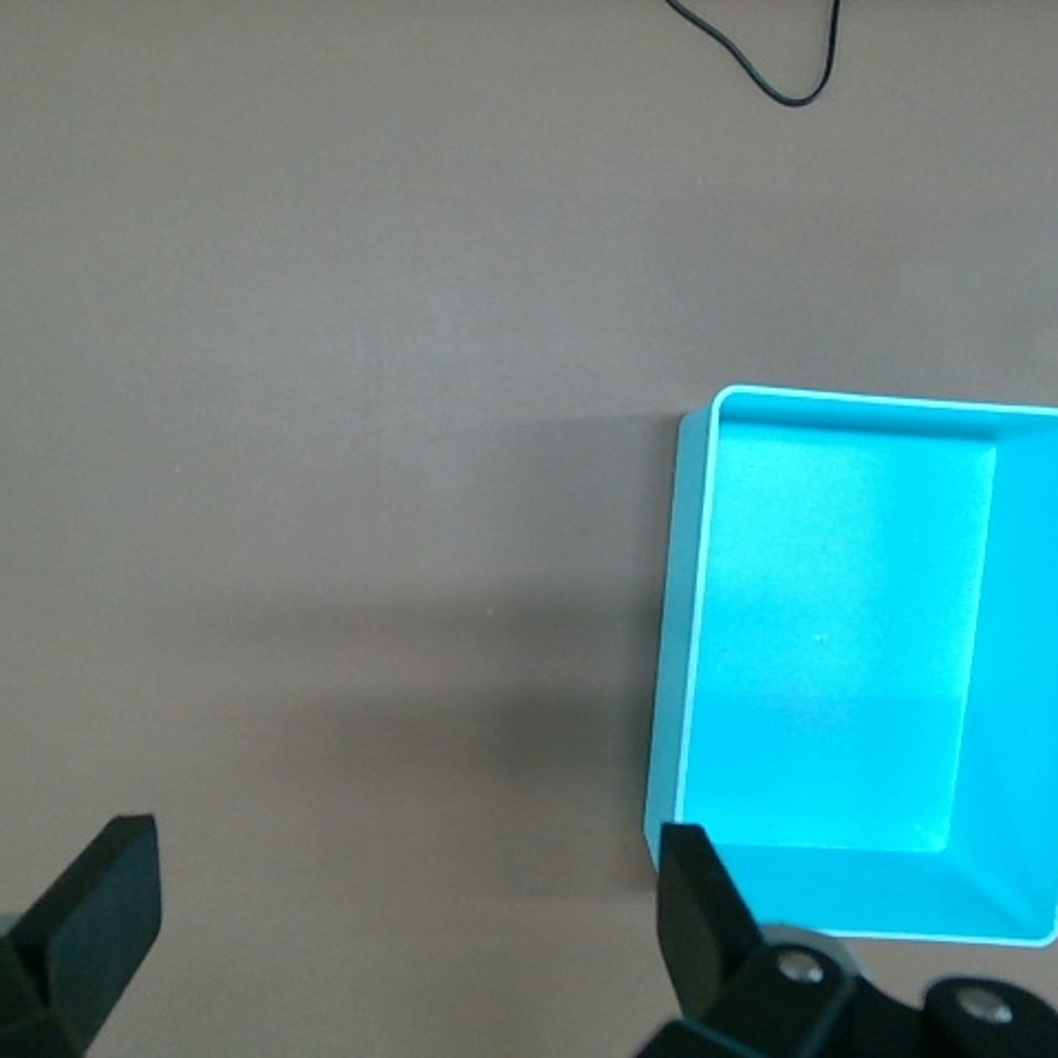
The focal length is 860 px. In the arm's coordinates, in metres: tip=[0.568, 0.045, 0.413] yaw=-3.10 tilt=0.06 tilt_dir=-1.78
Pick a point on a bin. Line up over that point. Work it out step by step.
Bin: pixel (677, 662)
Where the gripper would land: (442, 586)
Gap right in the picture ≈ 0.144 m
Gap up in the picture ≈ -0.041 m
Picture right, in the arm's axes = (cos(yaw), sin(yaw)) = (cos(-3.10), sin(-3.10)) = (-0.999, -0.042)
Picture up, in the arm's axes = (-sin(yaw), cos(yaw)) = (0.042, -0.999)
Move = gap right × picture right + gap up × picture up = 0.144 × (-0.999, -0.042) + (-0.041) × (0.042, -0.999) = (-0.146, 0.035) m
Goal = tip + move = (0.568, 0.045) + (-0.146, 0.035) = (0.422, 0.080) m
Distance to move = √((-0.146)² + 0.035²) = 0.150 m
Lined up before moving (within 0.02 m)? 0.150 ≥ 0.02, so no
